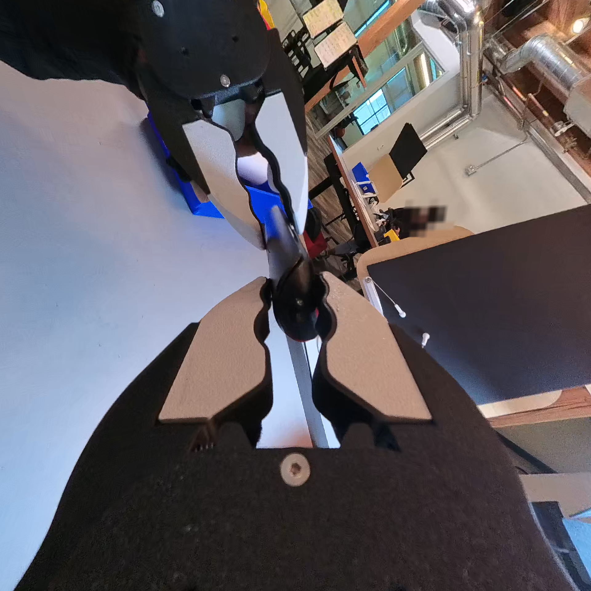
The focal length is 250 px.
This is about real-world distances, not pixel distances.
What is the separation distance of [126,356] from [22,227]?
147mm

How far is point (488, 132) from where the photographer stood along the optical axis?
4.173 m

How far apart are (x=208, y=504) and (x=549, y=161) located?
554.6cm

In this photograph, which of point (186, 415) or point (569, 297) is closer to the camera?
point (186, 415)

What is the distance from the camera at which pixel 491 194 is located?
13.000 feet

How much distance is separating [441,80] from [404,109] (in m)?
0.625

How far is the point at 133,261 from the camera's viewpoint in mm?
294

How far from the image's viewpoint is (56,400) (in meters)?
0.197

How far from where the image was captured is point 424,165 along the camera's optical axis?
4662 millimetres

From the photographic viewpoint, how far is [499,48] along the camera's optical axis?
10.582 feet

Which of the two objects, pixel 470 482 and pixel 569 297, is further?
pixel 569 297

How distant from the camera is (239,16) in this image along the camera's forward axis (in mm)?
143

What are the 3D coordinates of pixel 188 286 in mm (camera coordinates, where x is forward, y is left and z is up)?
(342, 148, 13)

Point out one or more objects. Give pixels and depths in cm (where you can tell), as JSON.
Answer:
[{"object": "blue bin", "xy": [204, 204]}, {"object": "table", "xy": [96, 255], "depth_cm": 26.4}]

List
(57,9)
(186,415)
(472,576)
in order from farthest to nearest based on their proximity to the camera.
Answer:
(57,9)
(186,415)
(472,576)

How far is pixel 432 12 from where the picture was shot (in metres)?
3.901

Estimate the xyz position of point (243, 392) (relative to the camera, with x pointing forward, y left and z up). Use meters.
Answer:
(0.069, 0.014, -0.027)

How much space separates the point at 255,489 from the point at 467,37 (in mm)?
5101
